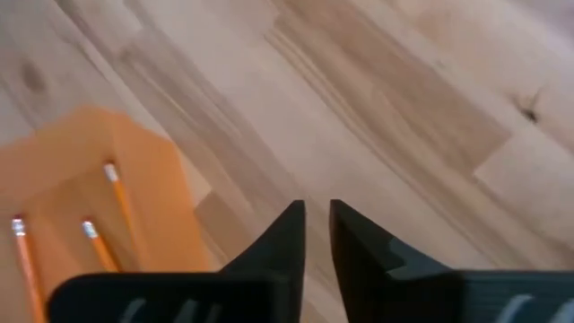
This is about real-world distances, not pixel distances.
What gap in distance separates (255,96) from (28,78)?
8.99 inches

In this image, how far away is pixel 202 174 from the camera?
8.75 inches

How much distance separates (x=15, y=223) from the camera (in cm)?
25.9

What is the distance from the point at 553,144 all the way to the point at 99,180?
32.8cm

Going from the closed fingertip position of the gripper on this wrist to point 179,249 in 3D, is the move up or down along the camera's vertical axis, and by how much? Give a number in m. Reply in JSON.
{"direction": "down", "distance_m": 0.041}

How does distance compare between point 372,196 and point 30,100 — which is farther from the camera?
point 30,100

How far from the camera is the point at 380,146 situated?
0.194 metres

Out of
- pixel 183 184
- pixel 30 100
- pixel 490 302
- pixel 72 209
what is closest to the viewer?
pixel 490 302

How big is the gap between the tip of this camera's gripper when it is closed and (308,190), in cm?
9.4

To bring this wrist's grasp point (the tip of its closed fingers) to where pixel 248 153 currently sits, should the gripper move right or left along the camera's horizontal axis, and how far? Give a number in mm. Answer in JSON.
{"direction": "left", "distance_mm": 42}

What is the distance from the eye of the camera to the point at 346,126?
20.0 centimetres

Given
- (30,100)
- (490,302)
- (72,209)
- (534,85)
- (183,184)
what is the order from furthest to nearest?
(30,100), (72,209), (183,184), (534,85), (490,302)

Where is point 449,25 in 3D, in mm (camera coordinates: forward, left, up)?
(190, -105, 90)

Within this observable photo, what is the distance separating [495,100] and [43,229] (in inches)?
14.44

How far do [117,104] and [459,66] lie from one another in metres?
0.264

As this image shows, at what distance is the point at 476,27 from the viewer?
186 millimetres

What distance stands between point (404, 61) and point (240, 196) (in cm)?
14.8

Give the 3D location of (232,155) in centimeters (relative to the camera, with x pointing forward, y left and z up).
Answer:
(21.8, 4.4, 0.5)

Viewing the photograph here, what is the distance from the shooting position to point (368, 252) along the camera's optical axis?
0.066m

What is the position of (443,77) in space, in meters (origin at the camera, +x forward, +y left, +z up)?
(0.189, -0.100, 0.055)

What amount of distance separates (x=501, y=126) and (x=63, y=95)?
0.348 meters

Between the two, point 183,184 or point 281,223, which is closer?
point 281,223

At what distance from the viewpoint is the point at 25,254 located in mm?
253

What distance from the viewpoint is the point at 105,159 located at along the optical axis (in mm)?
242

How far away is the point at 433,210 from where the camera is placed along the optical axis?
184mm

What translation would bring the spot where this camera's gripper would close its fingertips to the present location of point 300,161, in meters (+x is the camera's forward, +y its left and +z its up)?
(0.097, 0.004, 0.019)

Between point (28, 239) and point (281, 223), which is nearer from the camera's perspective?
point (281, 223)
